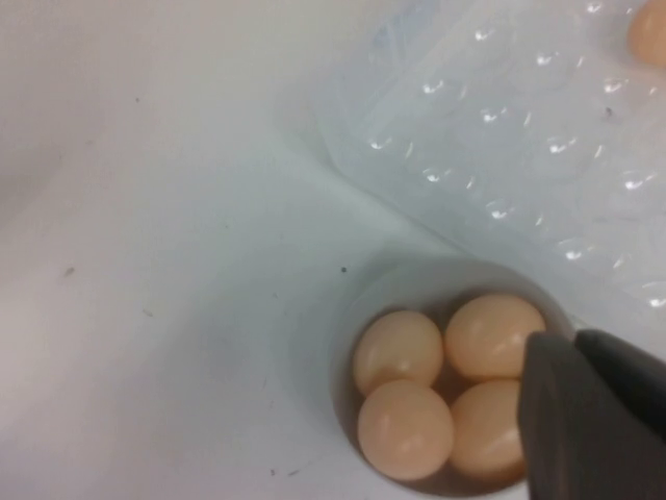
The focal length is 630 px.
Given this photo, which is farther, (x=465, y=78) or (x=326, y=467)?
(x=465, y=78)

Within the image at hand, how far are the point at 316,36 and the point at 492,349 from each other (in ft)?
1.016

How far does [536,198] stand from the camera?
36.8cm

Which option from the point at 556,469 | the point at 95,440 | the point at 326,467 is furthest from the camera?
the point at 95,440

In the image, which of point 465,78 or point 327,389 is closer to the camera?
point 327,389

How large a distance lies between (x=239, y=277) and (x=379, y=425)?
6.58 inches

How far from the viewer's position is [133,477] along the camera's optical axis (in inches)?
14.10

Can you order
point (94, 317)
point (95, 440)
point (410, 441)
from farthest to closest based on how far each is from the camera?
point (94, 317)
point (95, 440)
point (410, 441)

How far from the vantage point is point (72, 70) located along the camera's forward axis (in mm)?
566

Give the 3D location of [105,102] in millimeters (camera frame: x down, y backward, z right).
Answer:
(-130, -532, -184)

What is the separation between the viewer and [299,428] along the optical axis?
0.346 m

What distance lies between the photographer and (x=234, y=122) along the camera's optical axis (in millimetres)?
478

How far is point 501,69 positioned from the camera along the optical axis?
1.355 feet

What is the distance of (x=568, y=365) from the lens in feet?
0.326

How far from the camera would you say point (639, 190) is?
1.154 feet

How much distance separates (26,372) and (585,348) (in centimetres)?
39.5

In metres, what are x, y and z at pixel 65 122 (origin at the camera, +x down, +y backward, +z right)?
(-0.113, -0.533, -0.218)

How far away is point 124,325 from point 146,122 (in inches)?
7.06

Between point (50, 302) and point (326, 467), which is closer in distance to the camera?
point (326, 467)

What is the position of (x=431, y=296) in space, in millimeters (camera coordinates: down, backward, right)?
(21, -342, 58)

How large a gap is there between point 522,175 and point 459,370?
0.138 meters

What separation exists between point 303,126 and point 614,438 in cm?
39.6

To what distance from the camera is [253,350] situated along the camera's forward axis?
1.238 ft
